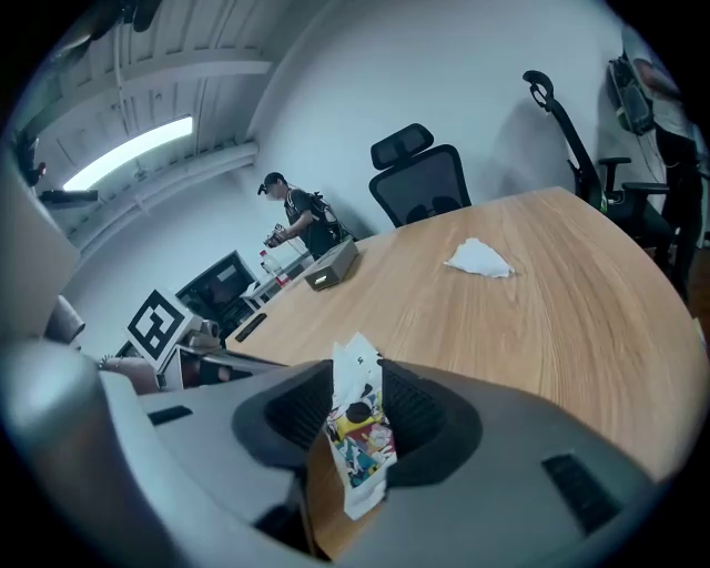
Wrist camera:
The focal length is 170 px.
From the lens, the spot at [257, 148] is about 1.8 m away.
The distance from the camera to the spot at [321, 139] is 1.3 m.
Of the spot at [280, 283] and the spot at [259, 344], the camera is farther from the spot at [280, 283].
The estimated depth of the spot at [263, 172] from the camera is 2.0 m.
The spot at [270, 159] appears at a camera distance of 1.8 m.
